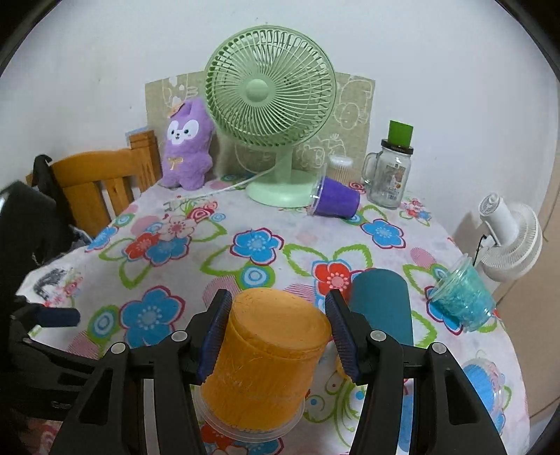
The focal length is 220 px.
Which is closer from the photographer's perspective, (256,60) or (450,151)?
(256,60)

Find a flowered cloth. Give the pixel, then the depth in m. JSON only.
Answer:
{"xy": [266, 224], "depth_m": 0.359}

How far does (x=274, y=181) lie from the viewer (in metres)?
0.447

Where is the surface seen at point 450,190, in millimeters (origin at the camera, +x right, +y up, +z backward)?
(556, 160, -519)

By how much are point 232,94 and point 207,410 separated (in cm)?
37.2

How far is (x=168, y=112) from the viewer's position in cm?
45.0

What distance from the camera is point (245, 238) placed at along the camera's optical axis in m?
0.326

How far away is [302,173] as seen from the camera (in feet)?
1.633

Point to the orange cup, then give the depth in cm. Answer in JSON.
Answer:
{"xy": [270, 354], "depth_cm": 8.1}

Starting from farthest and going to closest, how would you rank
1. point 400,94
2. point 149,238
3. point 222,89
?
point 400,94
point 149,238
point 222,89

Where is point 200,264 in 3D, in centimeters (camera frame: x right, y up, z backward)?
(-10.4, -3.3, -27.6)

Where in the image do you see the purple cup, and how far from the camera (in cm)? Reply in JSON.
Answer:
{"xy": [335, 201], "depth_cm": 34.6}

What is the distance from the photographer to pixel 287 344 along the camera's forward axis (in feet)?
0.272

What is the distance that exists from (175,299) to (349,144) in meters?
0.505

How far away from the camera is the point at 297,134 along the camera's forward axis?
30.7 cm

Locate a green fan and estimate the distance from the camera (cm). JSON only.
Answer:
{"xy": [271, 104], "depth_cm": 26.4}

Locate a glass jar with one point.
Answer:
(388, 175)

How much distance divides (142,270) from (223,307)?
0.760ft

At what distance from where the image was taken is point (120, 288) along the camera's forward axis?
22.7 cm

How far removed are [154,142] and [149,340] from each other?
52.0 cm

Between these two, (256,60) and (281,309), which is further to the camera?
(256,60)

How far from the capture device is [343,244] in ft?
1.053
